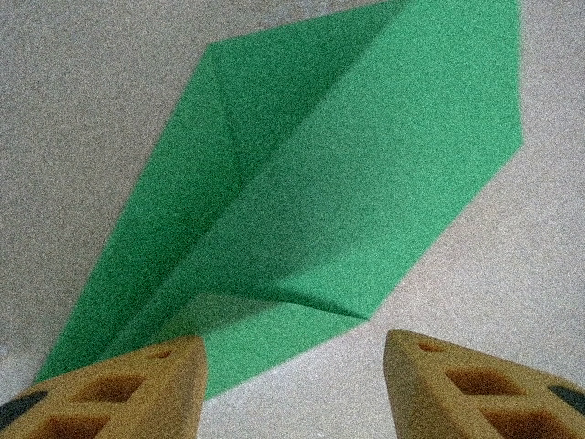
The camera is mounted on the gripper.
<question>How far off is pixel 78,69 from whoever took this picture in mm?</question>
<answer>91 mm</answer>
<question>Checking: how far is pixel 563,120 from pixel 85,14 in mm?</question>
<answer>229 mm</answer>
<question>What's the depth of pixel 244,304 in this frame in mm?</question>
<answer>102 mm</answer>
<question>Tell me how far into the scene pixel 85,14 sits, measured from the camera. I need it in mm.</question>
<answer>90 mm</answer>
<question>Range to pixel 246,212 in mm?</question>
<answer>94 mm</answer>
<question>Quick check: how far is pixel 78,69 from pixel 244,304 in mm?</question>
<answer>77 mm</answer>
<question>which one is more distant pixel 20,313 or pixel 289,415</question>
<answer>pixel 289,415</answer>
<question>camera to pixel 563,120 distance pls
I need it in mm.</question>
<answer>195 mm</answer>
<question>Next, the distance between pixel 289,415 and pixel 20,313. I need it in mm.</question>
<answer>104 mm</answer>
